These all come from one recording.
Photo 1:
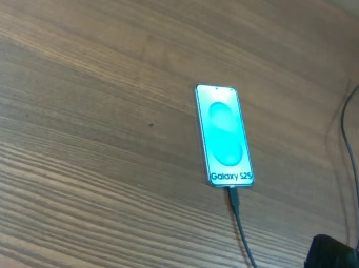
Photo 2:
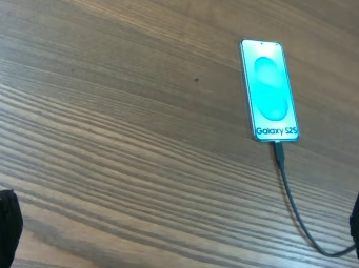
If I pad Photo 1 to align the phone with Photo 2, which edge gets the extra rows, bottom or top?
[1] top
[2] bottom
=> 2
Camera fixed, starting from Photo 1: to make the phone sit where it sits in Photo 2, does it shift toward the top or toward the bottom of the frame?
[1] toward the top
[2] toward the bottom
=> 1
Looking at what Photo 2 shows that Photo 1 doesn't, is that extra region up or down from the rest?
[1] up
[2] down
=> 2
